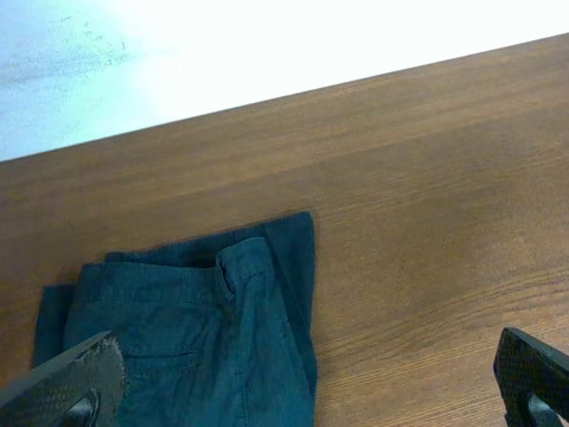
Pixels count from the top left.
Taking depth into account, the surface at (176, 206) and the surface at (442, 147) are 38 centimetres apart.
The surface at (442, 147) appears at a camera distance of 53 centimetres.
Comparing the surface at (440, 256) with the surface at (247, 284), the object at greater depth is the surface at (440, 256).
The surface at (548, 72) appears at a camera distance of 59 centimetres.
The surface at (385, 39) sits 57 centimetres from the camera.
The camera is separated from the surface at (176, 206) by 53 centimetres.
